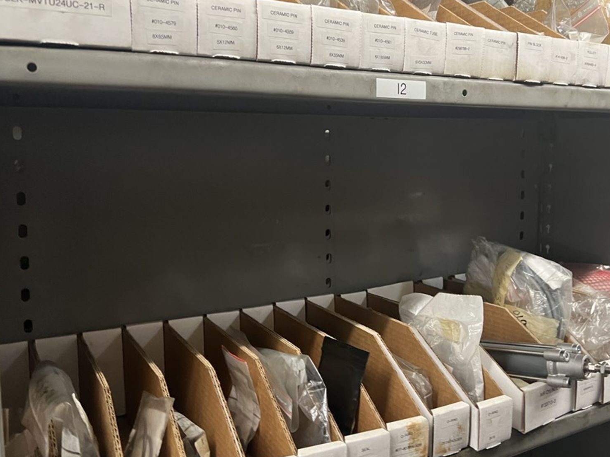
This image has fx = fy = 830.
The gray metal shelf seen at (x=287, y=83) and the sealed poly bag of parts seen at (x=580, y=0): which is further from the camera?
the sealed poly bag of parts

